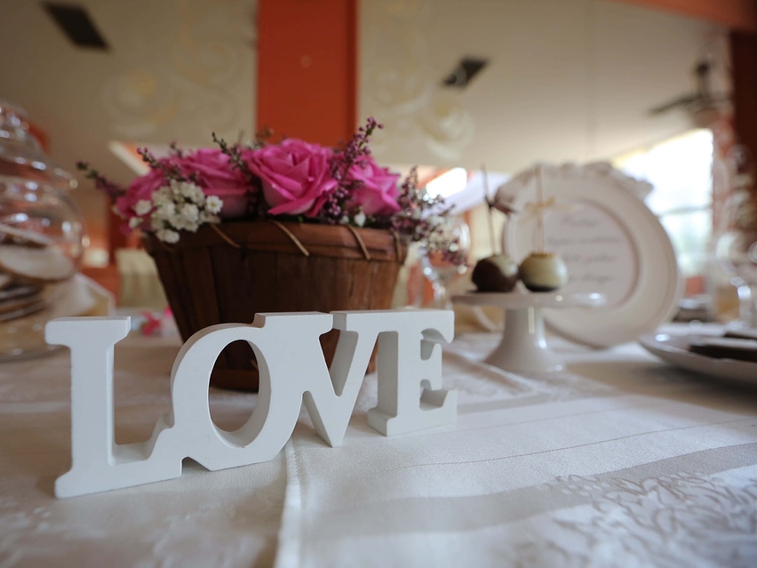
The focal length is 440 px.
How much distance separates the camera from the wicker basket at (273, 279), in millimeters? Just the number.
350
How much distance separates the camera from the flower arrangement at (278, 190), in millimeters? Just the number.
334
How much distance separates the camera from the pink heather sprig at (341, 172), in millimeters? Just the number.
359
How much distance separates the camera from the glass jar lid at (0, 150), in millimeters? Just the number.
539
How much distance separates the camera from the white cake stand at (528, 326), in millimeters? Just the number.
475
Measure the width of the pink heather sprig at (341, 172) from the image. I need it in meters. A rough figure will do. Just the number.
0.03
